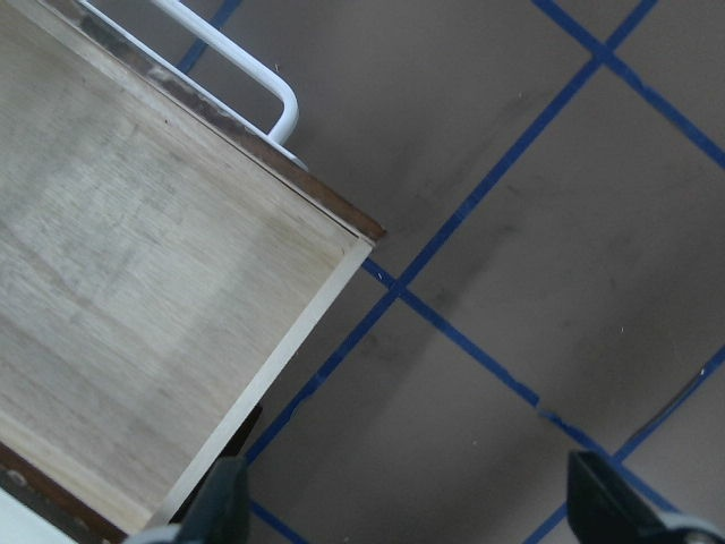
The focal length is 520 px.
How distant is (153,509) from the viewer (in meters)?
0.330

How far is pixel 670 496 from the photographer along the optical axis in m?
0.444

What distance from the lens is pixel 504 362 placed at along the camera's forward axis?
1.425 ft

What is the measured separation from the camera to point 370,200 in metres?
0.421

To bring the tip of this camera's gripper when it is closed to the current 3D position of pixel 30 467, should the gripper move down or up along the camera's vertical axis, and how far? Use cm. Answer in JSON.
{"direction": "down", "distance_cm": 3.7}

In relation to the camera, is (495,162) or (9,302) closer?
(9,302)

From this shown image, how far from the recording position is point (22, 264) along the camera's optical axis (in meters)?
0.317

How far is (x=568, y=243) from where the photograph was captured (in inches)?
16.42

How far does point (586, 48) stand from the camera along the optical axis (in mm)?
395

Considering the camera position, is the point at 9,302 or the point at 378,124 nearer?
the point at 9,302

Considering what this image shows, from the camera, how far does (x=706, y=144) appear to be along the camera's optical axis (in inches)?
15.76

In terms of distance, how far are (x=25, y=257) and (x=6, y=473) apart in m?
0.132

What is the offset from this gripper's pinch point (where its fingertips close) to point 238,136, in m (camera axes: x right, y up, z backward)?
(-0.074, 0.124, -0.095)

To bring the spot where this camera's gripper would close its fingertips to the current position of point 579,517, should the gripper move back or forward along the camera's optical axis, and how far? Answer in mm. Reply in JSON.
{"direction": "back", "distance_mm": 22}

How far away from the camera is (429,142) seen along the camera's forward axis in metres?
0.411

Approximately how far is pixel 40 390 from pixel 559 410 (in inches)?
15.06

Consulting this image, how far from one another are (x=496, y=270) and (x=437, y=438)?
0.152 meters

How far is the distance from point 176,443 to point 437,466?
22.8 cm

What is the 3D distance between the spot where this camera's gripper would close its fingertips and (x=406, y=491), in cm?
32.7

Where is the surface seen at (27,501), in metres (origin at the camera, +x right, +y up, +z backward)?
(-0.161, -0.110, -0.245)

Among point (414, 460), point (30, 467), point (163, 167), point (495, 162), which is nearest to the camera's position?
point (30, 467)

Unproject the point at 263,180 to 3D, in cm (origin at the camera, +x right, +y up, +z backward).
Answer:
(-6.1, 5.1, -30.1)

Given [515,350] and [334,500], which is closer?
[515,350]

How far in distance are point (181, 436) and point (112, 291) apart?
0.325 feet

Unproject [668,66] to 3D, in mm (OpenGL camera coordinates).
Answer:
(226, 153, -393)

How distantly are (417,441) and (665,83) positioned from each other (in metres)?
0.346

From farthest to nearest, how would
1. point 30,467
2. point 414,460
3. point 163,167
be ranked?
1. point 414,460
2. point 163,167
3. point 30,467
